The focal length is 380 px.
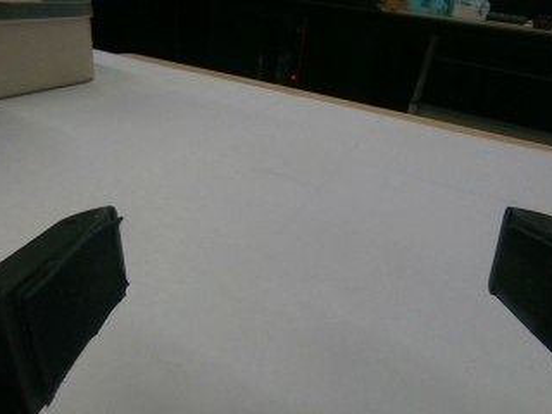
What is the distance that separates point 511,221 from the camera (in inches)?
3.33

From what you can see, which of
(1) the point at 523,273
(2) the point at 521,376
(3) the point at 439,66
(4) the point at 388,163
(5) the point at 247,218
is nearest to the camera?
(1) the point at 523,273

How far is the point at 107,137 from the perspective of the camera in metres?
0.318

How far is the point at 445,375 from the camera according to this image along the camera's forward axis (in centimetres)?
15.4

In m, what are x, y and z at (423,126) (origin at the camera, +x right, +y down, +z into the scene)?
(0.167, -0.091, 0.425)

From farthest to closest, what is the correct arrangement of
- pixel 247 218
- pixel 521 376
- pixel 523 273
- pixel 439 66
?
pixel 439 66 > pixel 247 218 > pixel 521 376 > pixel 523 273

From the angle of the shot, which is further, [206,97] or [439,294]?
[206,97]

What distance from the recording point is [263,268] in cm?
19.9

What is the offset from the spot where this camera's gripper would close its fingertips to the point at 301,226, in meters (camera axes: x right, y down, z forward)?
(0.007, 0.006, 0.121)

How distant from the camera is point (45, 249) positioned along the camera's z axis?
6.6 cm

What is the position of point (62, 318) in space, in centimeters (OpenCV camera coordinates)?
(-3.7, 1.9, 6.5)

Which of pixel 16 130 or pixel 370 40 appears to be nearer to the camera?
pixel 16 130

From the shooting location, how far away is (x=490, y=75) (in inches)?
63.16

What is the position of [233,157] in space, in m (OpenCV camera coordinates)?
(-0.035, -0.040, 0.308)

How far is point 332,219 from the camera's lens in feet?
0.799

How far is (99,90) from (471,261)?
40.7 cm

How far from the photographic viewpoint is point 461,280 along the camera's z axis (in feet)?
0.678

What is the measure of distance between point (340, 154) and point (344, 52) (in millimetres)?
1566

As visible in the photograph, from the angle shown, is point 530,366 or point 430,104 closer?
point 530,366

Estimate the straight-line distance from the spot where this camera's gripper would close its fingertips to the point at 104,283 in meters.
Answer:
0.057

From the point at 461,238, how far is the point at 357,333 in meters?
0.117

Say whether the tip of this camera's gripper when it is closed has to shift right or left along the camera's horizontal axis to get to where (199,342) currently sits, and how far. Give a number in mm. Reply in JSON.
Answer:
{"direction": "left", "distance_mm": 41}

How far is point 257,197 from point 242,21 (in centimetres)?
169.1

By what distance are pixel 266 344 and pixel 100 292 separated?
97 millimetres

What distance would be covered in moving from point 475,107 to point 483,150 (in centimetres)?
152.1

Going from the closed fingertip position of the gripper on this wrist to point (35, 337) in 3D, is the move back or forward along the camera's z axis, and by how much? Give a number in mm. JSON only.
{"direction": "back", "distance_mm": 55}

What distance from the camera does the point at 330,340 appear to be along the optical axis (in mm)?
163
